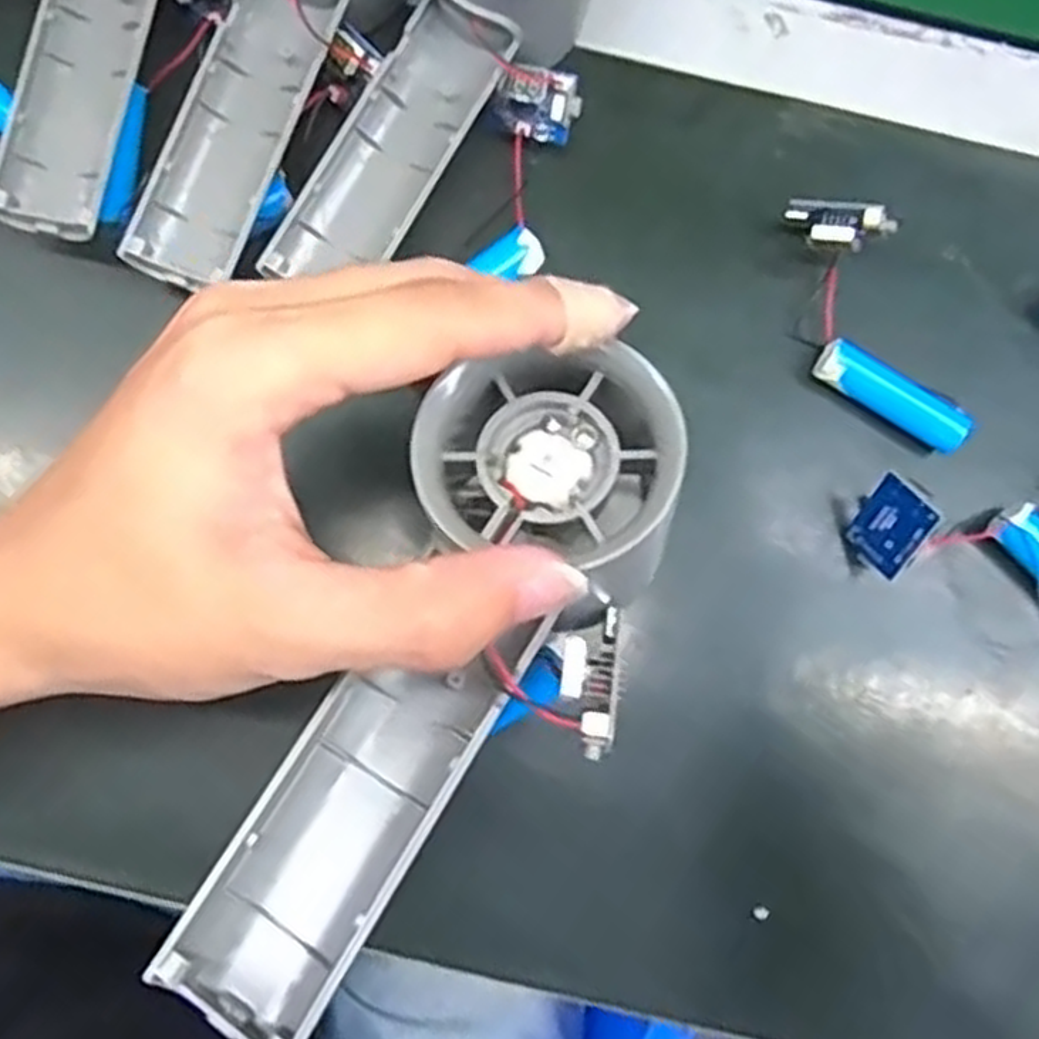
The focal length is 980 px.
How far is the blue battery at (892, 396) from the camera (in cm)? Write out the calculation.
Endpoints: (818, 354), (965, 442)
Real size: about 5.7 cm
Size in the image = sqrt((965 - 818)^2 + (442 - 354)^2) = 171 px
Distance from the camera = focal length * real size / size in the image = 980 * 5.7 / 171 = 32.7 cm
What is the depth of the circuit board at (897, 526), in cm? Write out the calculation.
Endpoints: (919, 489), (859, 564)
Real size: about 3.0 cm
Size in the image = sqrt((919 - 859)^2 + (564 - 489)^2) = 96 px
Distance from the camera = focal length * real size / size in the image = 980 * 3.0 / 96 = 30.6 cm
